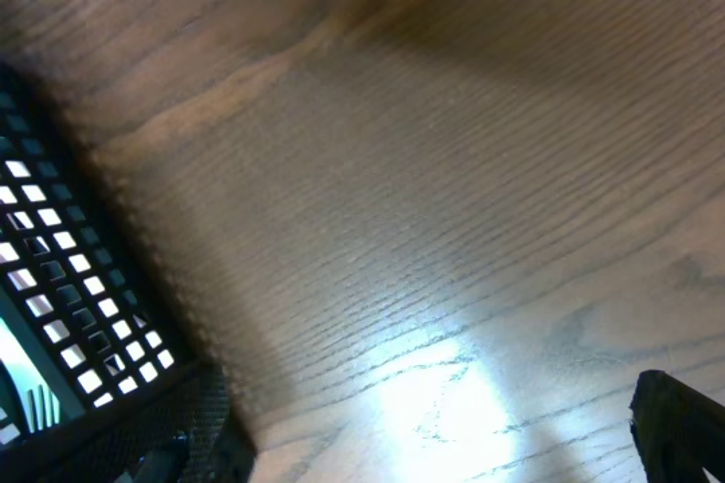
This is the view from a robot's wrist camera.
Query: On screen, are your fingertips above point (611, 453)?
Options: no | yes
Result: yes
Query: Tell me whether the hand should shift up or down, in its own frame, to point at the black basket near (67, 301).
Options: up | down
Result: down
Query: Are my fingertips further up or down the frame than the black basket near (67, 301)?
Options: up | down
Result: down
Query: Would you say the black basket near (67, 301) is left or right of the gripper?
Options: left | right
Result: left
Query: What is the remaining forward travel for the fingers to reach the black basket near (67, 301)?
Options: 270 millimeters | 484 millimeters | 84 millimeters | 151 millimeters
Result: 84 millimeters
